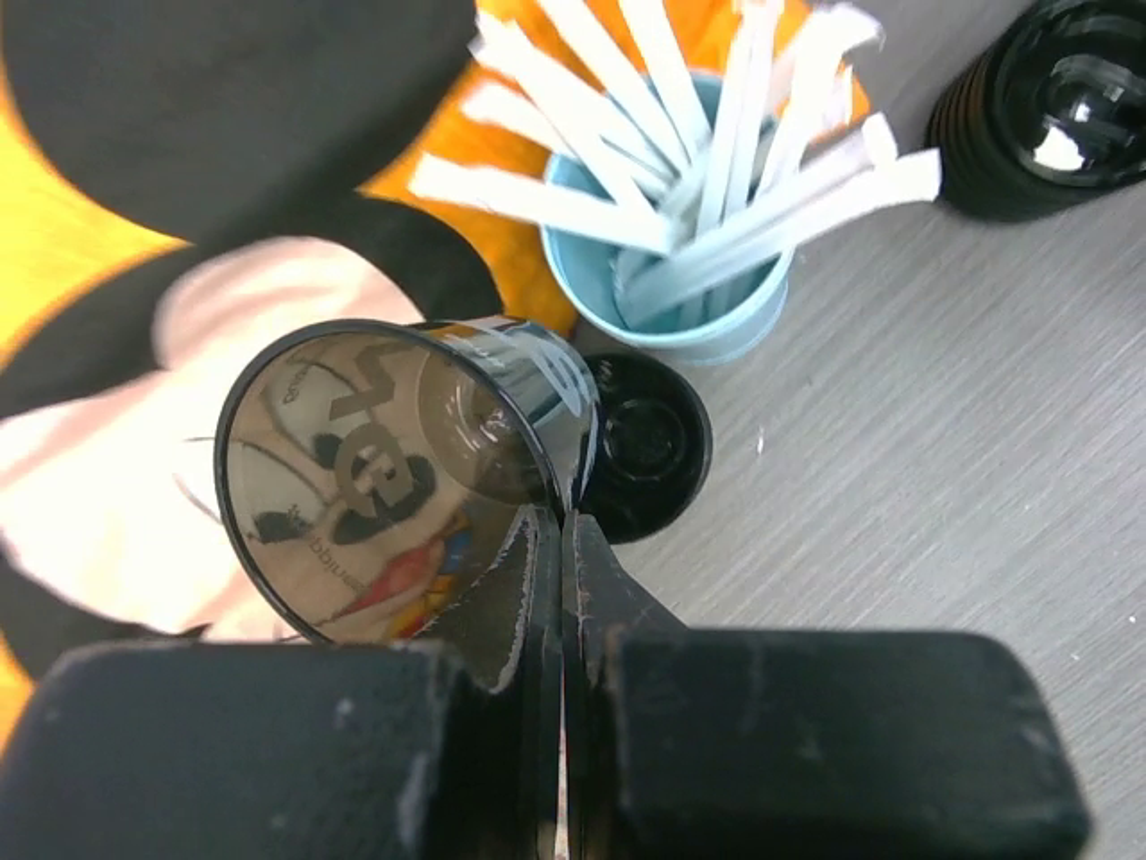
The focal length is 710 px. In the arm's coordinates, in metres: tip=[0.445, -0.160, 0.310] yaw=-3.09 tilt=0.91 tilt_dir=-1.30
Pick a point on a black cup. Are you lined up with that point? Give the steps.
Black cup: pixel (654, 448)
Going straight down, the gripper lands at: (678, 472)
Error right in the image ≈ -0.015 m
Error up in the image ≈ 0.011 m
Image right, in the arm's axes = (cos(yaw), sin(yaw)) = (cos(-3.09), sin(-3.09)) = (-0.999, -0.052)
Image up, in the arm's axes = (-sin(yaw), cos(yaw)) = (0.052, -0.999)
Move = error right × image right + error up × image up = -0.015 × (-0.999, -0.052) + 0.011 × (0.052, -0.999) = (0.016, -0.010) m
Target = tip + move = (0.445, -0.160) + (0.016, -0.010) = (0.461, -0.170) m
Distance to move = √(0.016² + (-0.010)²) = 0.019 m
Lined up (within 0.02 m)? 0.019 < 0.02, so yes
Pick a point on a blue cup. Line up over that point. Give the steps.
Blue cup: pixel (579, 260)
Going straight down, the gripper lands at: (678, 472)
Error right in the image ≈ -0.044 m
Error up in the image ≈ 0.101 m
Image right, in the arm's axes = (cos(yaw), sin(yaw)) = (cos(-3.09), sin(-3.09)) = (-0.999, -0.052)
Image up, in the arm's axes = (-sin(yaw), cos(yaw)) = (0.052, -0.999)
Move = error right × image right + error up × image up = -0.044 × (-0.999, -0.052) + 0.101 × (0.052, -0.999) = (0.049, -0.099) m
Target = tip + move = (0.445, -0.160) + (0.049, -0.099) = (0.494, -0.259) m
Distance to move = √(0.049² + (-0.099)²) = 0.110 m
Lined up before moving (within 0.02 m)? 0.110 ≥ 0.02, so no
